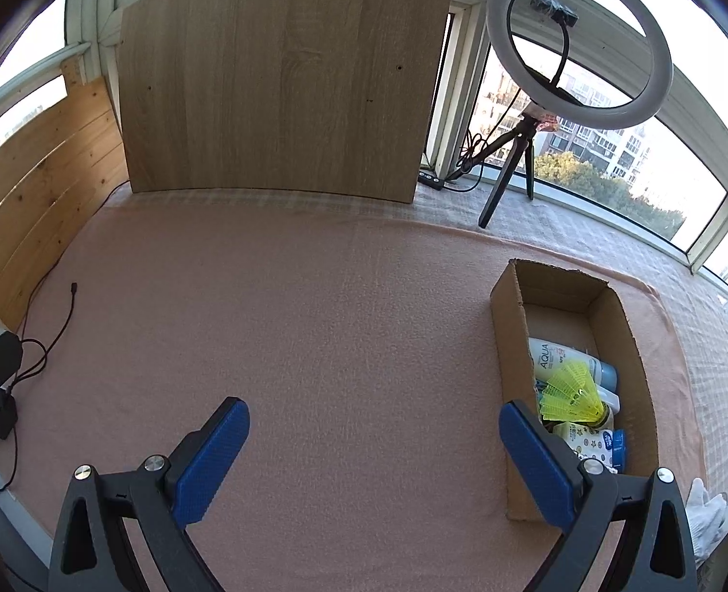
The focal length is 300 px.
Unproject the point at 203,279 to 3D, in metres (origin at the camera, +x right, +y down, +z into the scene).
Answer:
(-0.196, -0.022, 0.329)

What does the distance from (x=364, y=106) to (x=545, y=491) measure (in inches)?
17.32

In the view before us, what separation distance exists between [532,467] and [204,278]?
0.367 meters

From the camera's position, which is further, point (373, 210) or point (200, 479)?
point (373, 210)

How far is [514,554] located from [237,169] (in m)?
0.616

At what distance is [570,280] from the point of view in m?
0.302

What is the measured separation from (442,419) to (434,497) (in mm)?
73

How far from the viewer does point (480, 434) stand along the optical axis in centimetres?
24.1

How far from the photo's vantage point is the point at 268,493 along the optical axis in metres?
0.198

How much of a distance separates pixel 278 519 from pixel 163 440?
5.13 inches

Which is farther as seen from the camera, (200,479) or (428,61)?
(428,61)

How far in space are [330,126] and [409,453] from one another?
41.8cm

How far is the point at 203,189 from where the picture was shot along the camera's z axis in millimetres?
456

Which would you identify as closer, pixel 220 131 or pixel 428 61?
pixel 428 61

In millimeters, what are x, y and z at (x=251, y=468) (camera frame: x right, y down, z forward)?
(-96, 143, 209)

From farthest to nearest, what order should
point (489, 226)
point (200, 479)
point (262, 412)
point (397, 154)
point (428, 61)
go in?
point (489, 226) → point (397, 154) → point (428, 61) → point (262, 412) → point (200, 479)

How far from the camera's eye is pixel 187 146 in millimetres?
402

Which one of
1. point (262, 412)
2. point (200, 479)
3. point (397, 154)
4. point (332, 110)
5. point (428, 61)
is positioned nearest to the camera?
point (200, 479)

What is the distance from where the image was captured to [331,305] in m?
0.319

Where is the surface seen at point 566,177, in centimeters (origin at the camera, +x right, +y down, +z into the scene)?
(44.5, -27.1, 51.7)

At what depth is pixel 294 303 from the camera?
0.317 meters

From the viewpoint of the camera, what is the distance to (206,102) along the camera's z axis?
353 mm

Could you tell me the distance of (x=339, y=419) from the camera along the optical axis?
0.245 meters
